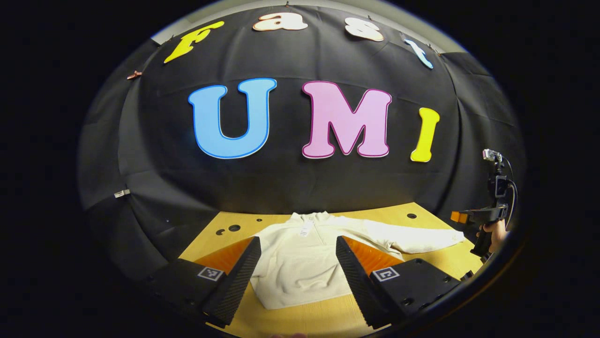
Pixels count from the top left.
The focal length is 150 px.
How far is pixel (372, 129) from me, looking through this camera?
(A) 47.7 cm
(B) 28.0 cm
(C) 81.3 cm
A
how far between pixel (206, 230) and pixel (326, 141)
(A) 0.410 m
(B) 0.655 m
B
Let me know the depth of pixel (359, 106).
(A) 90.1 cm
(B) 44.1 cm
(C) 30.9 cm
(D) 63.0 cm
B
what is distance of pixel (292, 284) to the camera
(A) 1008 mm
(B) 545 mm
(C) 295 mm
C
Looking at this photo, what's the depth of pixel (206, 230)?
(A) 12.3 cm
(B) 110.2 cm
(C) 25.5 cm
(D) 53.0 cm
D
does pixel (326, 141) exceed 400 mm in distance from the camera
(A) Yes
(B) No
A
